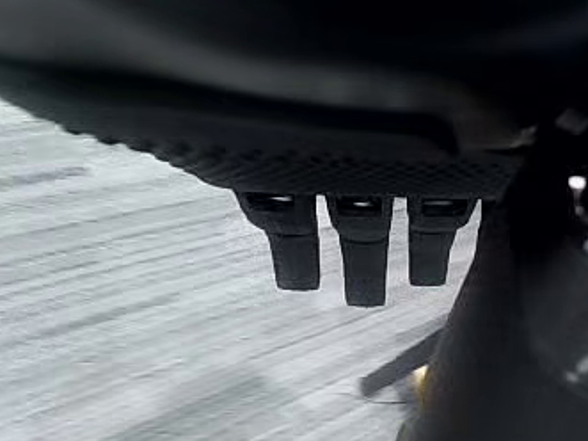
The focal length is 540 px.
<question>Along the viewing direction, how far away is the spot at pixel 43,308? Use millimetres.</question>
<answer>~603 millimetres.</answer>
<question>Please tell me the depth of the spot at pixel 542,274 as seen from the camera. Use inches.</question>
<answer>~2.1 inches.</answer>
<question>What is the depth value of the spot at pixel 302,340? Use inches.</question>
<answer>~25.0 inches.</answer>
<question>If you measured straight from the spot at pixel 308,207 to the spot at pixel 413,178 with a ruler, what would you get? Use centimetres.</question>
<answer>~5.7 centimetres.</answer>
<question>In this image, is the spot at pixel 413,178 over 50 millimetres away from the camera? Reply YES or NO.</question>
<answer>YES.</answer>
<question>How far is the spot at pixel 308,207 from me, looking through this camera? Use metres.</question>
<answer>~0.135 metres.</answer>
